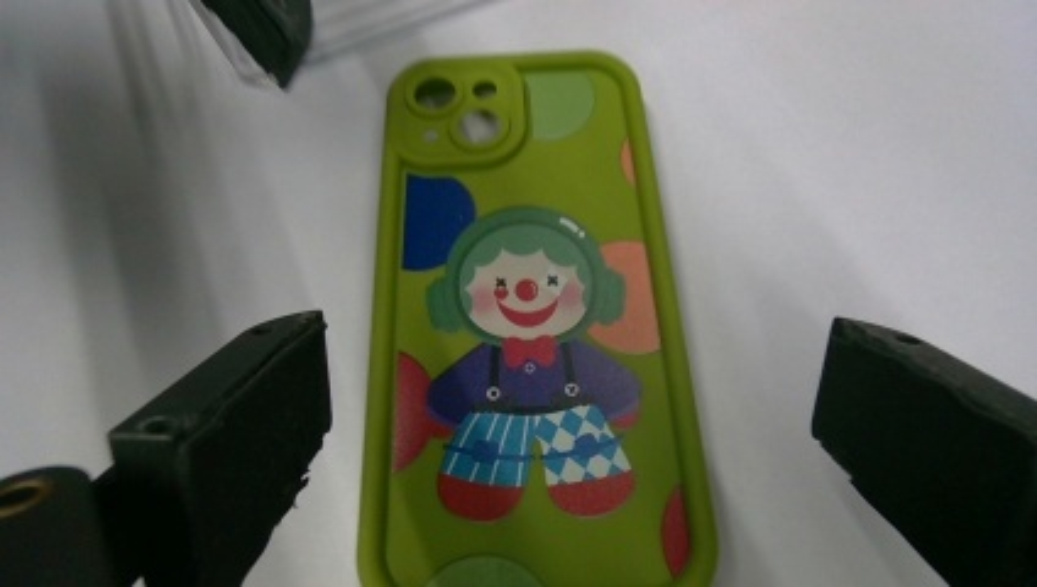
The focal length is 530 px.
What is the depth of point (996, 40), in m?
0.177
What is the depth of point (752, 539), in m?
0.120
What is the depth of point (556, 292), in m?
0.133
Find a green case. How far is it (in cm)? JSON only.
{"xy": [539, 483], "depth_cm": 11.6}
